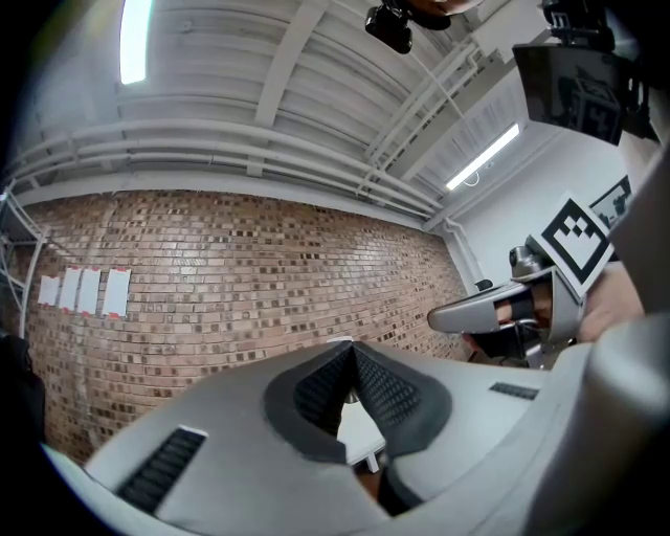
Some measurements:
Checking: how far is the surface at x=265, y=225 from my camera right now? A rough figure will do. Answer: roughly 114 cm
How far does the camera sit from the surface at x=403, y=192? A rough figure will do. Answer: roughly 192 cm
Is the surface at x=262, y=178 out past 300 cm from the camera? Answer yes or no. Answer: no
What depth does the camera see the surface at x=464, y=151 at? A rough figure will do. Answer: roughly 165 cm
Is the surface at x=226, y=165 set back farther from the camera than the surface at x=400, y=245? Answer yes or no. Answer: no
